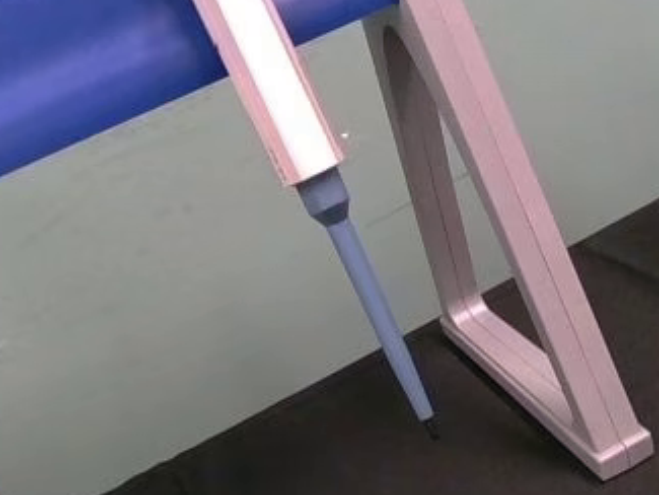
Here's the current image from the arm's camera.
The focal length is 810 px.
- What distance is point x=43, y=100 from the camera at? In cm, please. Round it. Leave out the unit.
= 28
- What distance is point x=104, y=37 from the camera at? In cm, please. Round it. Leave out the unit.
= 28
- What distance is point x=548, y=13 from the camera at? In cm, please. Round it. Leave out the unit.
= 72
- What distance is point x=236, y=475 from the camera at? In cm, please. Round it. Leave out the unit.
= 40
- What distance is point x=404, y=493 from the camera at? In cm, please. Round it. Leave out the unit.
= 34
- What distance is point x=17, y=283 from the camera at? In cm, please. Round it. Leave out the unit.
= 65
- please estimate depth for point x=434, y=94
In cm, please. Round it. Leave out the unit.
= 31
